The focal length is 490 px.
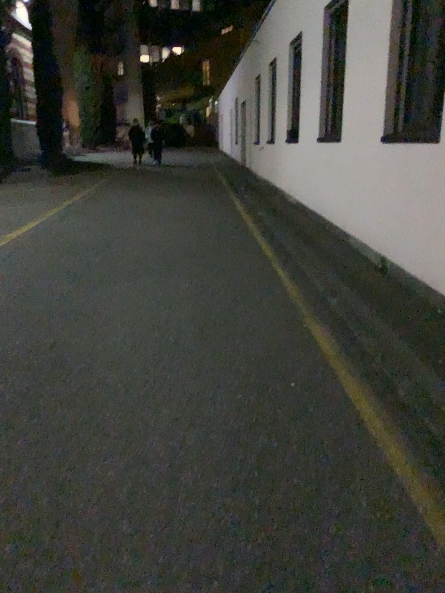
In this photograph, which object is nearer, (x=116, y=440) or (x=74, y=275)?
(x=116, y=440)

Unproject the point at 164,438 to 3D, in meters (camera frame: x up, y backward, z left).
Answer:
(-0.69, -2.30, 0.27)

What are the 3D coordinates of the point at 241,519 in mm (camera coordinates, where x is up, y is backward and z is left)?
(-856, -1831, -73)

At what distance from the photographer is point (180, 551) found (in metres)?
1.69

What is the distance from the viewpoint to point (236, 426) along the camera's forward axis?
2.40m

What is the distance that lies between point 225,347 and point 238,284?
4.41ft

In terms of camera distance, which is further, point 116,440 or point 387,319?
point 387,319

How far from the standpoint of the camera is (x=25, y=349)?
3.21 metres

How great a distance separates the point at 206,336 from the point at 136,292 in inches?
43.5

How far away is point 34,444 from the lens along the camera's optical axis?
88.3 inches

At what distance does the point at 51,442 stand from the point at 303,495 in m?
1.16

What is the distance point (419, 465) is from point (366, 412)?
1.43ft

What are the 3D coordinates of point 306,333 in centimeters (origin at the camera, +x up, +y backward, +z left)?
(-32, -355, -61)

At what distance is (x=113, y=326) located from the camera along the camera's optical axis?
3.58m

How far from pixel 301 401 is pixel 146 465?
37.2 inches

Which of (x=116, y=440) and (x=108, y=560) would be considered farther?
(x=116, y=440)

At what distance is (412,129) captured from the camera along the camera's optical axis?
14.7 ft

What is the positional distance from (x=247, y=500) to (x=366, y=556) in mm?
469

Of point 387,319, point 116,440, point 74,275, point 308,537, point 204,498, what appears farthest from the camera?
point 74,275

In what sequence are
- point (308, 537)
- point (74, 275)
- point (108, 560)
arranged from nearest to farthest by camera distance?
point (108, 560) < point (308, 537) < point (74, 275)

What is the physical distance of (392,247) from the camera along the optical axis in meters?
4.45

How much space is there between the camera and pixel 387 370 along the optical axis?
9.77ft

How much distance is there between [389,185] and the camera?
14.6 ft
